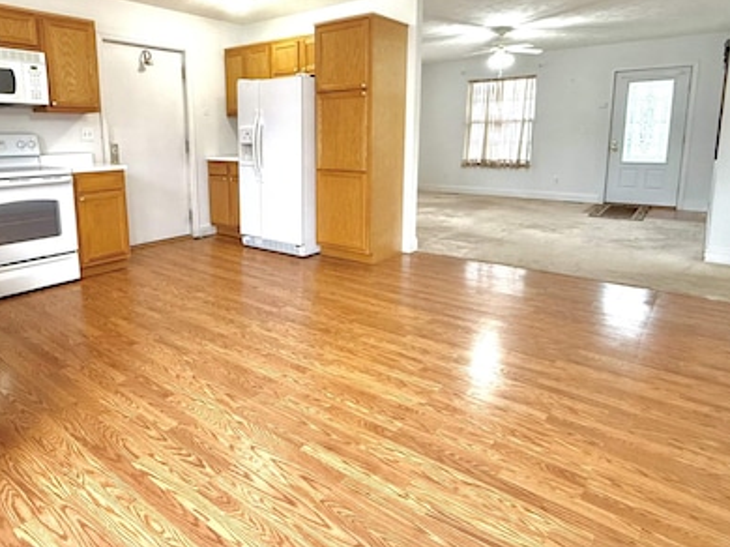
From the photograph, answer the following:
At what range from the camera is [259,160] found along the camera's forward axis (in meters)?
4.52

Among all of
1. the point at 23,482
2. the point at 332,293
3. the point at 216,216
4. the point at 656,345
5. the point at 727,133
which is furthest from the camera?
the point at 216,216

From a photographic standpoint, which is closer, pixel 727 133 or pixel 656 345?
pixel 656 345

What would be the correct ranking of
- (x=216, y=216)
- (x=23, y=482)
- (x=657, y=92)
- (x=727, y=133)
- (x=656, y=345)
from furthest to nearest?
(x=657, y=92) > (x=216, y=216) > (x=727, y=133) > (x=656, y=345) > (x=23, y=482)

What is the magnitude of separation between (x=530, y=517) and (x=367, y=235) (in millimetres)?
2864

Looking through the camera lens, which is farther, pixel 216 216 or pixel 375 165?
pixel 216 216

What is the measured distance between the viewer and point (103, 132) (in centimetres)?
418

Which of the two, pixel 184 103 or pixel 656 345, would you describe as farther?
pixel 184 103

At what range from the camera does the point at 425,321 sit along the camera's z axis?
10.4ft

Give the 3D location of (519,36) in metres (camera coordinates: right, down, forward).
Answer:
(2.15, -3.39, 6.69)

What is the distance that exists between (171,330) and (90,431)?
99 centimetres

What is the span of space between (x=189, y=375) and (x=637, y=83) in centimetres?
797

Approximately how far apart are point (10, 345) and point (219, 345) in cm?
120

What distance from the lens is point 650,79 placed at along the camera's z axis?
741cm

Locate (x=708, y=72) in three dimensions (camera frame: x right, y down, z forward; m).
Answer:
(4.77, -2.89, 7.03)

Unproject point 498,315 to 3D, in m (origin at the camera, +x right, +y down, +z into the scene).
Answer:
(0.84, 0.24, 3.29)

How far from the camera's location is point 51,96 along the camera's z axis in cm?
345

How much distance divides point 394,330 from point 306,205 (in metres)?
1.92

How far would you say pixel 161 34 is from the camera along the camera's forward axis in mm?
4463

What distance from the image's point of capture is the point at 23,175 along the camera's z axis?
10.4 ft

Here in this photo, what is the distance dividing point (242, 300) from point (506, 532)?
228cm

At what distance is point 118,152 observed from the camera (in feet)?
14.3

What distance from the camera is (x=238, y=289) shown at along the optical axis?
143 inches
